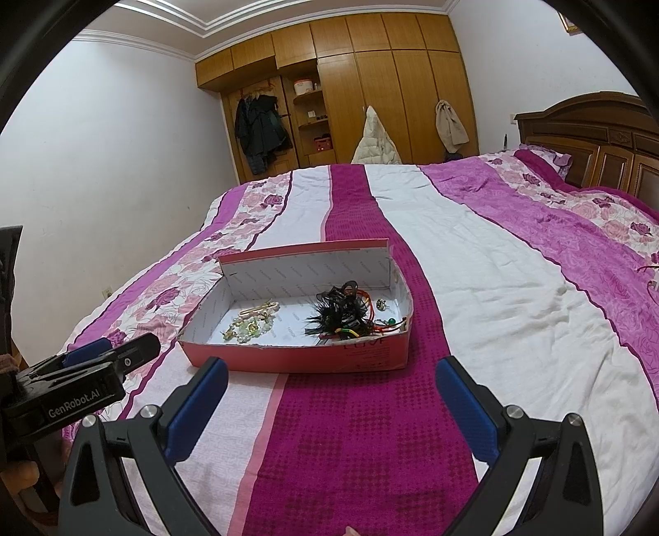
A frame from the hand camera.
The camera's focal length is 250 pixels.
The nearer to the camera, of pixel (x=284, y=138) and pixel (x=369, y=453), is pixel (x=369, y=453).
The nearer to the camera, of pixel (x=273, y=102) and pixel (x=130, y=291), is pixel (x=130, y=291).
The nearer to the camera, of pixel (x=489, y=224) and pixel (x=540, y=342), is pixel (x=540, y=342).
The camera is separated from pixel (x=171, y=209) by 73.4 inches.
